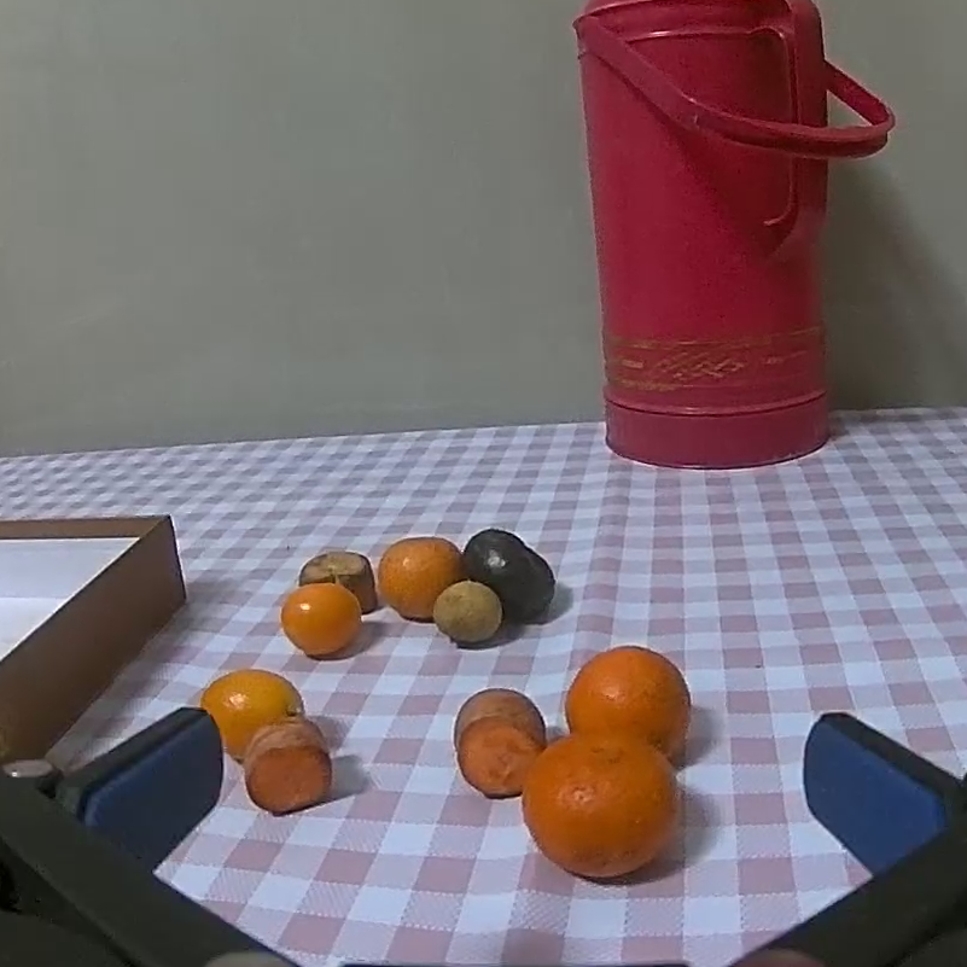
(1) If someone dragged the round orange seen at 601,801 to the dark fruit seen at 501,560, would that drag bring the object closer to the camera or farther from it?
Solution: farther
(2) To reach the round orange seen at 601,801 in this image, which way should the dark fruit seen at 501,560 go vertically?
Solution: down
(3) if the fingers only open to 2.2 centimetres, is the round orange seen at 601,801 too wide for them? Return a boolean.
Solution: true
